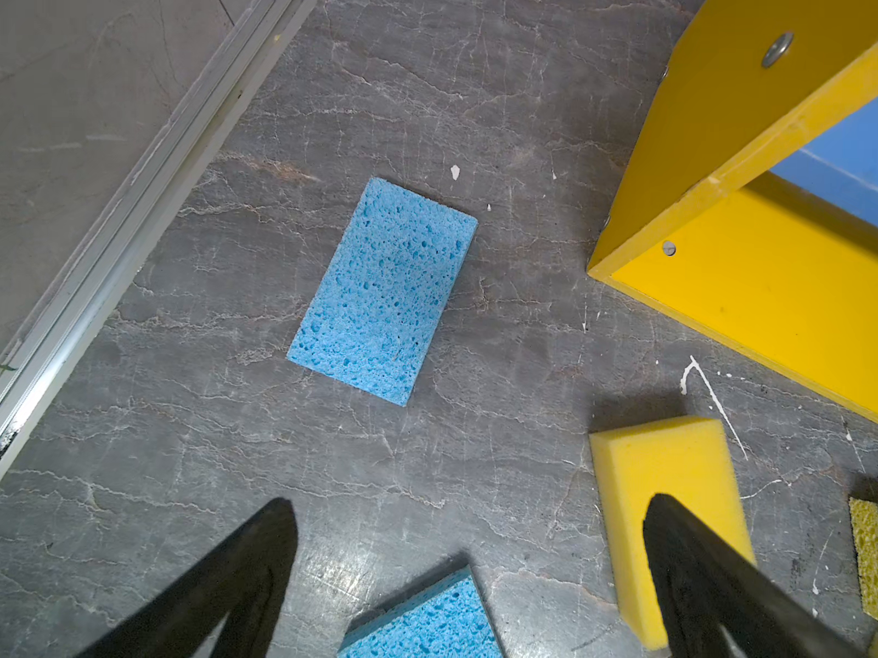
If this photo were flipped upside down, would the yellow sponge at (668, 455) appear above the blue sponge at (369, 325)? Yes
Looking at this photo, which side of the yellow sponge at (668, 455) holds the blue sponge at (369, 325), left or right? Left
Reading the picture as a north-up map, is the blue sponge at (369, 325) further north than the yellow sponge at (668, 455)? Yes
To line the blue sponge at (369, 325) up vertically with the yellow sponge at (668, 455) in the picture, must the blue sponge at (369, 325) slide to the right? Yes
